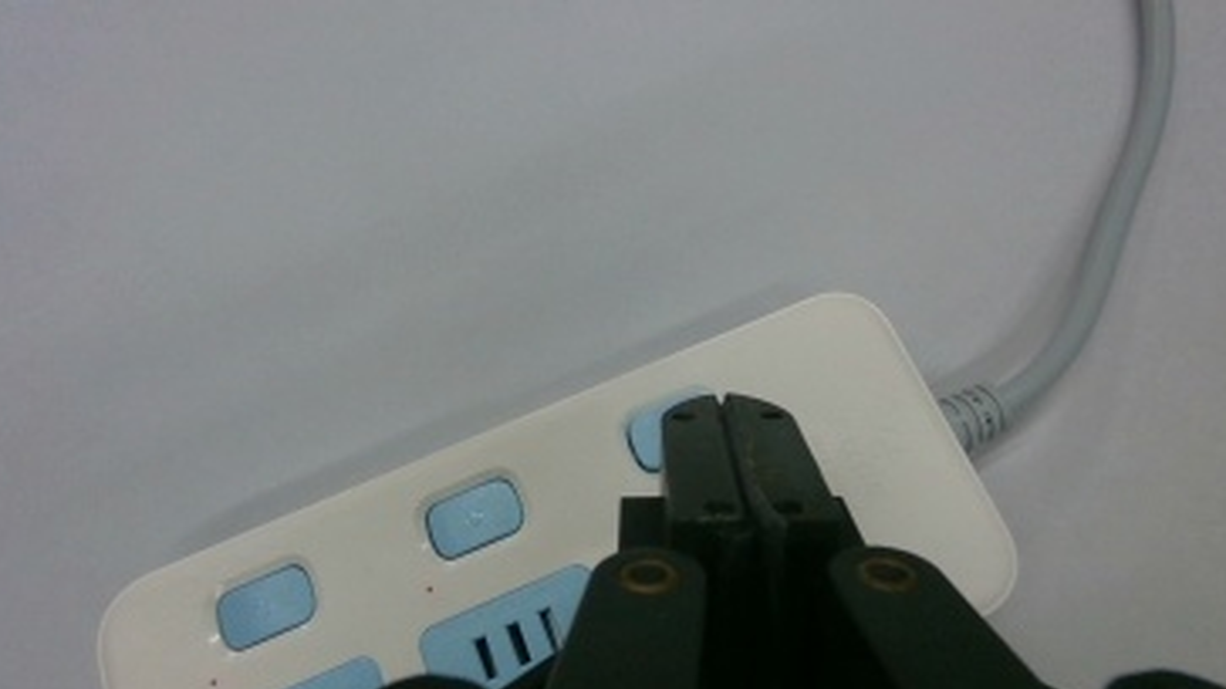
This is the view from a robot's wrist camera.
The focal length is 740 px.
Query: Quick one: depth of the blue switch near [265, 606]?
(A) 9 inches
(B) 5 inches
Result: (B)
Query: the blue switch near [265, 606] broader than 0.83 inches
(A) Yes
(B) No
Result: (B)
